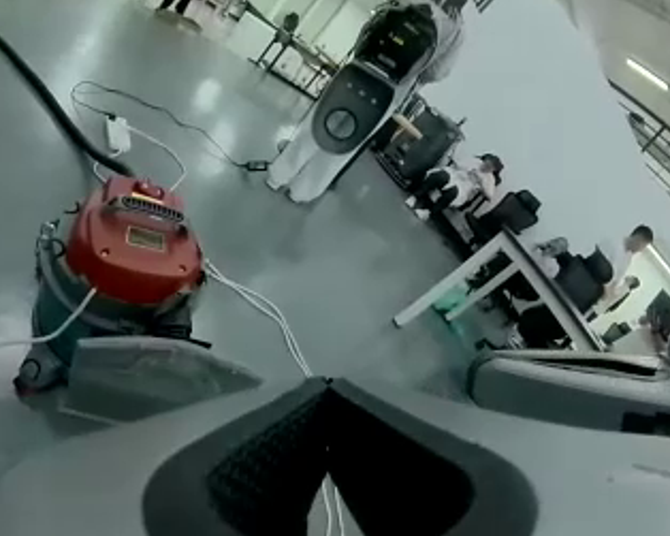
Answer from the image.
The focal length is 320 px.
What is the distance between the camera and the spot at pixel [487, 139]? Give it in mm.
~4040 mm
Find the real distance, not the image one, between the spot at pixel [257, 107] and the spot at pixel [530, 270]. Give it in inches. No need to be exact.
~95 in
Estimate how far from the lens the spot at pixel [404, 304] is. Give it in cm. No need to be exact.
~200 cm
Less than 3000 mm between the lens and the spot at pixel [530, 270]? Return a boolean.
true
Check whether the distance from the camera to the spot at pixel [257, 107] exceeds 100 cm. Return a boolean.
true
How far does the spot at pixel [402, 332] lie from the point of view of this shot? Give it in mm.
~1763 mm
